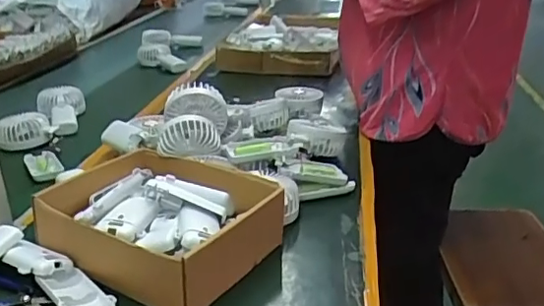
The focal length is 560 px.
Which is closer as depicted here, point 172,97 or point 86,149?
point 172,97

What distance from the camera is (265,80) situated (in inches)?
52.12

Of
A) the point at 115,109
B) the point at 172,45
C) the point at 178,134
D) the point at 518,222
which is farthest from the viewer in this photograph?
the point at 172,45

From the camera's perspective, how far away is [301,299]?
1.730ft

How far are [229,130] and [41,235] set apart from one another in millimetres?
330

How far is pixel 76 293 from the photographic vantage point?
0.501m

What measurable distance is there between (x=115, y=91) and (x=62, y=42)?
178 mm

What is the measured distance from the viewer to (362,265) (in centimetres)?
58.1

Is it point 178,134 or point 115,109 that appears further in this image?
point 115,109

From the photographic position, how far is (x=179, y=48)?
156.7 cm

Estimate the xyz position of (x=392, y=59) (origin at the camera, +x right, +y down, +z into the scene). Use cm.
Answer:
(19.4, -15.1, 91.9)

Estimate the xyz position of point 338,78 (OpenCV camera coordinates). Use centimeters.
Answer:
(15.2, -17.1, 128.9)

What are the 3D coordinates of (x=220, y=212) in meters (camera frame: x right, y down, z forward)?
(-0.055, 0.063, 0.589)

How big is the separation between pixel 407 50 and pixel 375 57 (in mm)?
52

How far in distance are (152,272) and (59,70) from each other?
98.0 centimetres

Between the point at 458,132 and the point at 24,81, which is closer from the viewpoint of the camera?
the point at 458,132

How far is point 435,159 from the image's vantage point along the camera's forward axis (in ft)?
3.127

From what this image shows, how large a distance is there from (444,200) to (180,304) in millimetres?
686

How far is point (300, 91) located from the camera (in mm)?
1011

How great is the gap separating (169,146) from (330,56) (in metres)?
0.699

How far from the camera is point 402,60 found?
0.922 meters

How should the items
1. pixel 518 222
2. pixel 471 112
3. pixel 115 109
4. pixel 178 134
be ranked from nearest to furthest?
pixel 178 134 → pixel 471 112 → pixel 518 222 → pixel 115 109

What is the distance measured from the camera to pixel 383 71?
3.067 ft
